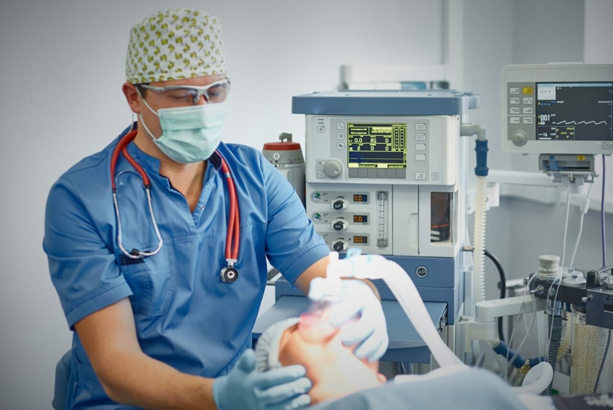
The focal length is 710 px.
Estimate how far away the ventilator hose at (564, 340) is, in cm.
239.3
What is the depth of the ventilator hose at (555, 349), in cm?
221.1
